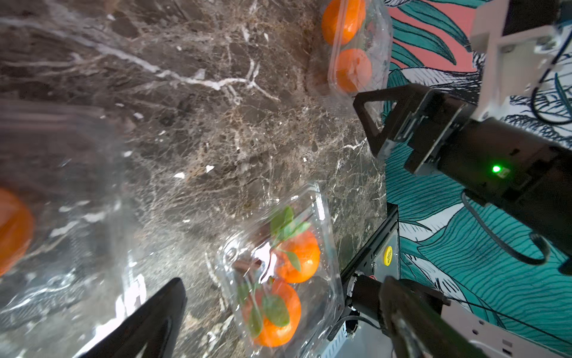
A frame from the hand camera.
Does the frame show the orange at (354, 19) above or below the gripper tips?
above
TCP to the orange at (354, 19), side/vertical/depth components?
9.9 centimetres to the right, then 13.9 centimetres up, then 26.2 centimetres forward
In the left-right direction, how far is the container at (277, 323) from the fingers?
0.3 centimetres to the left
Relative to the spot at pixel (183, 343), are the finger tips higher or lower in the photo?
higher
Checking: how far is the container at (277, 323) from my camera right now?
18.5 centimetres
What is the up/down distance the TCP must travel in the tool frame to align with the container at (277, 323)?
11.2 centimetres down
